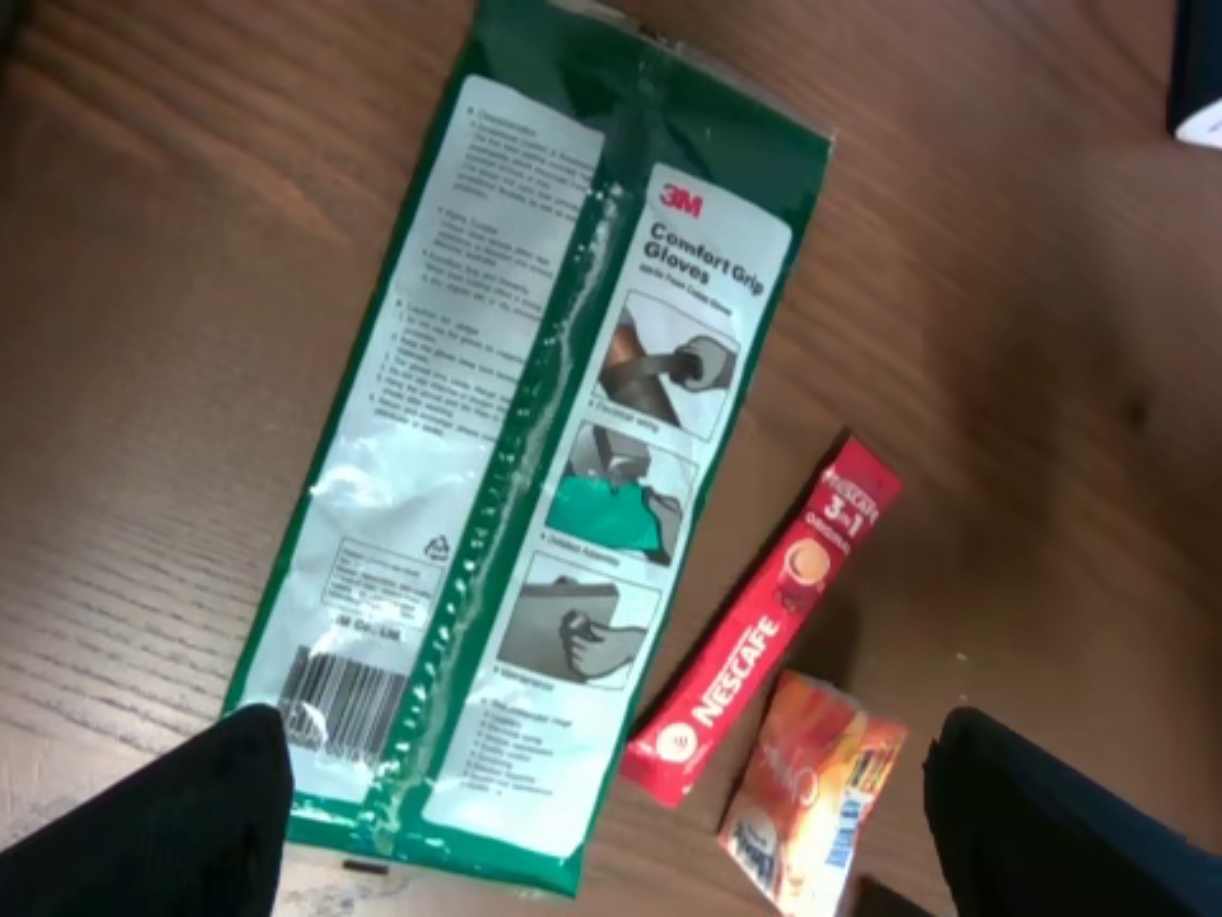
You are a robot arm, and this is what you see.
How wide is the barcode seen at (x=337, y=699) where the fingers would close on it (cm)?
3.6 cm

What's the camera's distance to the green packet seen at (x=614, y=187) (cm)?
28.3 cm

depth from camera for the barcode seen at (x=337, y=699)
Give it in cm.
26.8 cm

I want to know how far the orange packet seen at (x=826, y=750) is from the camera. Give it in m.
0.284 m

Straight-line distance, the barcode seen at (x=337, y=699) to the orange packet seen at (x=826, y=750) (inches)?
6.5 in

